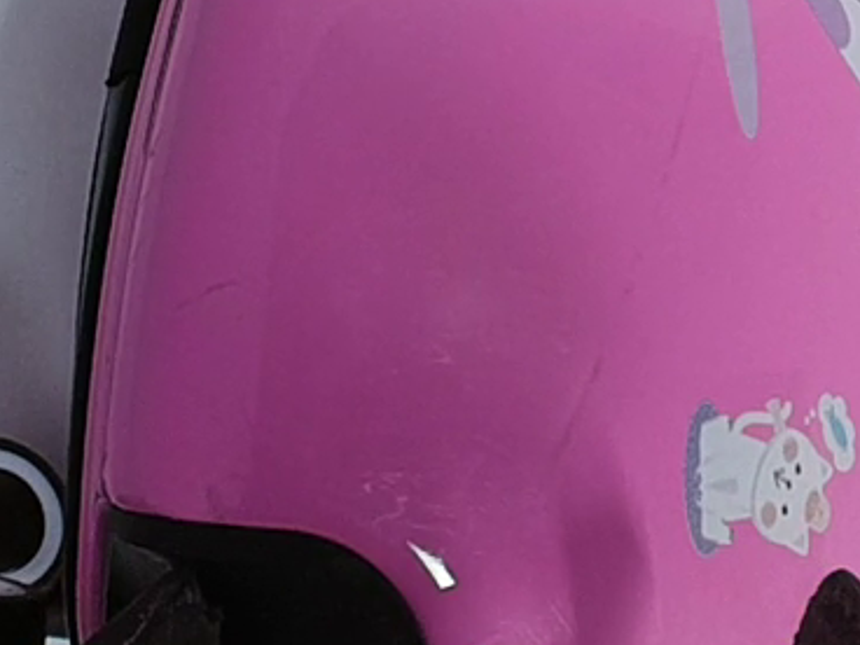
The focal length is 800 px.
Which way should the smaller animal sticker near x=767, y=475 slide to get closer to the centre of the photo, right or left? left
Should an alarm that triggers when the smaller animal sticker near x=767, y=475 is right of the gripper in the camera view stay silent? no
